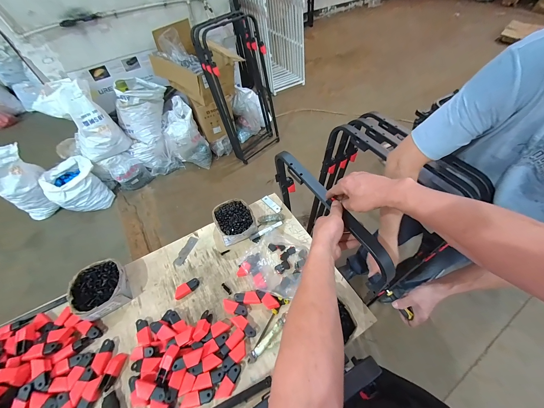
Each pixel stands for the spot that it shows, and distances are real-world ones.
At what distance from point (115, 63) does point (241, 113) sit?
1060mm

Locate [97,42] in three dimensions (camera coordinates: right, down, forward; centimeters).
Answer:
(-130.9, -121.2, 171.0)

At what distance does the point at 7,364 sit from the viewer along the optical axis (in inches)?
23.91

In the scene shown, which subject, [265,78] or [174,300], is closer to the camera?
[174,300]

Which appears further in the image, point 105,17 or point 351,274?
point 105,17

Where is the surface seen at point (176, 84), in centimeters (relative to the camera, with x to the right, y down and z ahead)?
(-83.4, -104.1, 199.4)

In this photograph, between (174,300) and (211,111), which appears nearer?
(174,300)

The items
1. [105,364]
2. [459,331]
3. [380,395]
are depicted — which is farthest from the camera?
[459,331]

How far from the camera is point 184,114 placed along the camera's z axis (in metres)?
2.046

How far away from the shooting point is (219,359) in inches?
25.01

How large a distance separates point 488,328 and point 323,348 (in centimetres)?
157.1

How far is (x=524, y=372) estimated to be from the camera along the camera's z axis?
114.1 centimetres

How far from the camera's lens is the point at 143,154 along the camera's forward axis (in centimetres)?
204.3

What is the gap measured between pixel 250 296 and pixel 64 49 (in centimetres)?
216.7

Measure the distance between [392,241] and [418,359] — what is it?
1097mm

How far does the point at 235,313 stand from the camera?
712 mm

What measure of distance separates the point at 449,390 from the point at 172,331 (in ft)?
4.639

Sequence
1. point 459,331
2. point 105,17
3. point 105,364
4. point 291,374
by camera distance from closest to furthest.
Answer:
point 291,374 < point 105,364 < point 459,331 < point 105,17

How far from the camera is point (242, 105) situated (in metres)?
2.240

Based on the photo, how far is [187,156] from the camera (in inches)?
84.42

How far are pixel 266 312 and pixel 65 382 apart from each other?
0.573 meters

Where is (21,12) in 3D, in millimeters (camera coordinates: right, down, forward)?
(-1547, -1183, 1410)

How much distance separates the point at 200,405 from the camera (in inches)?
23.24
